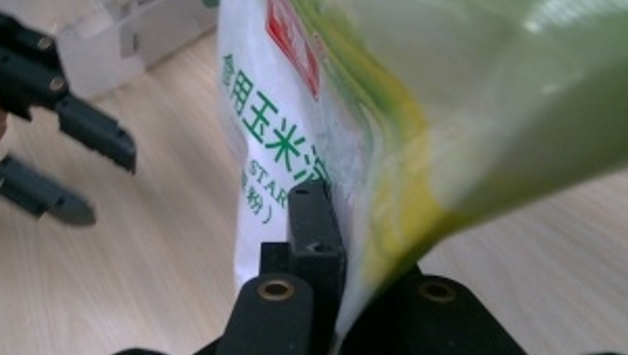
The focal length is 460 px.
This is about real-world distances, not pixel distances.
point-to-point distance the point at 111,188–the point at 384,295: 26.3 cm
the point at 414,291 observed depth: 7.2 cm
the point at 136,276 → the point at 295,180 length: 17.5 cm
the point at 111,188 camera depth: 29.4 cm
